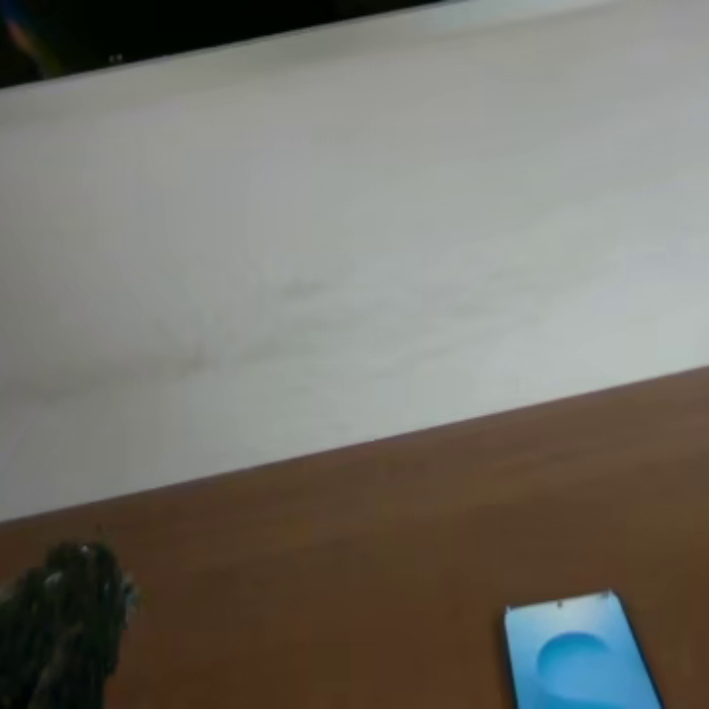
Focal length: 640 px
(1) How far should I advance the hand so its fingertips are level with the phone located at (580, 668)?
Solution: about 17.5 cm
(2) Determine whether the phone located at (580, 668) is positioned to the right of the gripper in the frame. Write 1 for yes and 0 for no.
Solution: 1
